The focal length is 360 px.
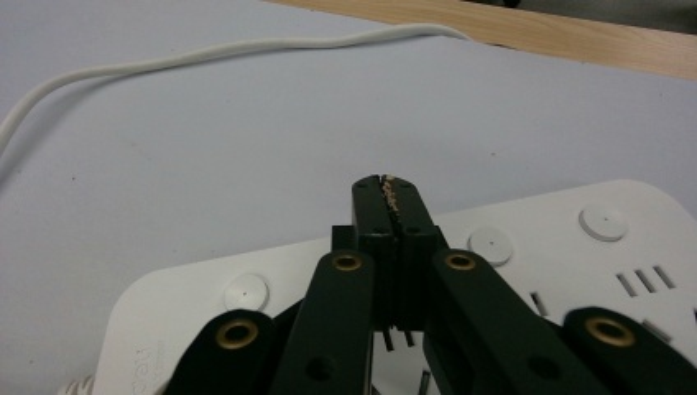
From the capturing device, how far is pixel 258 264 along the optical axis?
12.4 cm

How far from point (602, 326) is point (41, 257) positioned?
21.8cm

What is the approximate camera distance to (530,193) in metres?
0.175

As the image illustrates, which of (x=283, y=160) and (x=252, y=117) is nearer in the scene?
(x=283, y=160)

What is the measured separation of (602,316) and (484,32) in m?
0.298

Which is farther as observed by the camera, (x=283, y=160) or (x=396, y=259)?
(x=283, y=160)

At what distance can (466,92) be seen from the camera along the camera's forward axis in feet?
0.736

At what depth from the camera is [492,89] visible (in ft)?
0.737

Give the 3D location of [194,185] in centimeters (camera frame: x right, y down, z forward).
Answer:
(-8.2, -0.6, 19.1)

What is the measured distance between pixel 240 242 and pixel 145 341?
6.3 centimetres

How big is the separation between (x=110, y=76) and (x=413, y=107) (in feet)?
0.717

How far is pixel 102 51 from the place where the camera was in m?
0.284

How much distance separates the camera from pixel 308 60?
10.09 inches

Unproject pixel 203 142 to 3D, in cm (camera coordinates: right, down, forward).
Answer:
(-8.6, -3.2, 21.1)

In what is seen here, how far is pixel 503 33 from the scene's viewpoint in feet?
0.972

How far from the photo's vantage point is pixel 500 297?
61mm

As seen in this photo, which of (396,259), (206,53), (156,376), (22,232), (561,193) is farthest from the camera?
(206,53)

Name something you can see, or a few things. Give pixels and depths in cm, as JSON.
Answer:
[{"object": "strip", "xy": [535, 247], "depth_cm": 12.2}]
